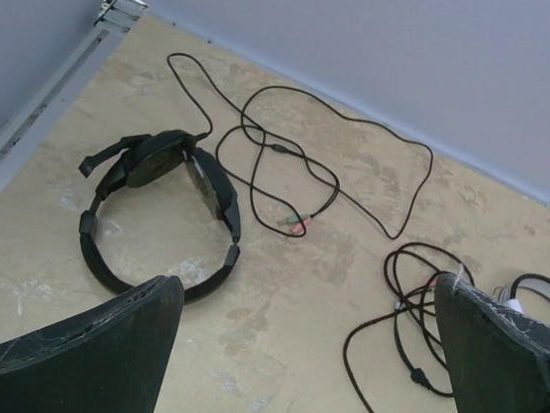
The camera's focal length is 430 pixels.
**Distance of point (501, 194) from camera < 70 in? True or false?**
true

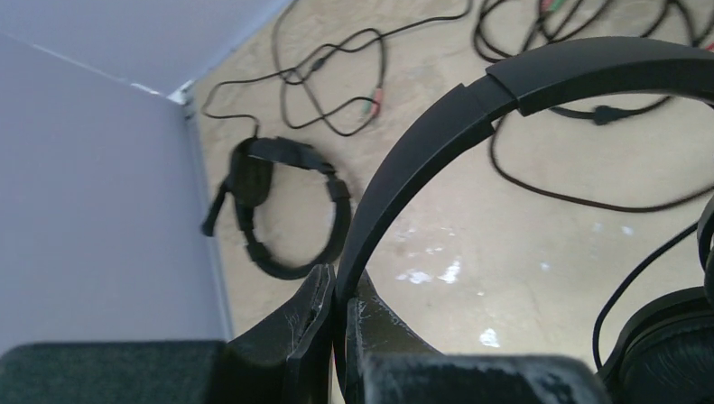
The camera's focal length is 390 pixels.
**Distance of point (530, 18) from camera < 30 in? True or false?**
true

